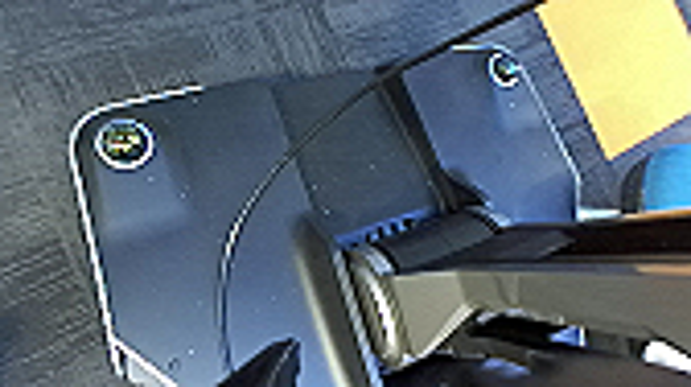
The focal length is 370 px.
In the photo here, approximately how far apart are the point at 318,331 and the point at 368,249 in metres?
0.10

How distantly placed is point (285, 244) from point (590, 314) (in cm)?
29.2

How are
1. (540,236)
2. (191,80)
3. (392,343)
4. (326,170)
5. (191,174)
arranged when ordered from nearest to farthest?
(540,236)
(392,343)
(191,174)
(326,170)
(191,80)

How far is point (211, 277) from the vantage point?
38.0cm

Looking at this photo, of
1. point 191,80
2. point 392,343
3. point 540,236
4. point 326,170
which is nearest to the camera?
point 540,236

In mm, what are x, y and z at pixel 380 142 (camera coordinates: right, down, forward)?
(56, -87, 522)

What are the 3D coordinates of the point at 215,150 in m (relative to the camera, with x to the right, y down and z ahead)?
(-0.142, -0.061, 0.418)

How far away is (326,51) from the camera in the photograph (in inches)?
30.91

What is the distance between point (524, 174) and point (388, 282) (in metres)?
0.33

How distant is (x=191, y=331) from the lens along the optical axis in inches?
14.22

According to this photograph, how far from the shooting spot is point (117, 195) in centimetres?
37.5

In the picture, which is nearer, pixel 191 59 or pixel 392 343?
pixel 392 343

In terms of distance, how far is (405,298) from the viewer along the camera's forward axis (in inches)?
12.27

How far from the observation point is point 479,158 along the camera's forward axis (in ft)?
1.72

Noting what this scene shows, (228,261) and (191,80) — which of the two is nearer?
(228,261)

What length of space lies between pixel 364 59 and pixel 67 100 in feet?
1.85

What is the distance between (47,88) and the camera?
60.0 cm

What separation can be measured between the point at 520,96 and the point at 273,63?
46.2cm

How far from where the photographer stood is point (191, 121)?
419 mm

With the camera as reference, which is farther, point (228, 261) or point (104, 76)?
point (104, 76)

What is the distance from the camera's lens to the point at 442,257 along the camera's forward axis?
33.1cm

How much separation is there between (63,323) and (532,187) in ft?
2.42

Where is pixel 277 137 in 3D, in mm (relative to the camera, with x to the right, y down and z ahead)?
(-76, -79, 445)
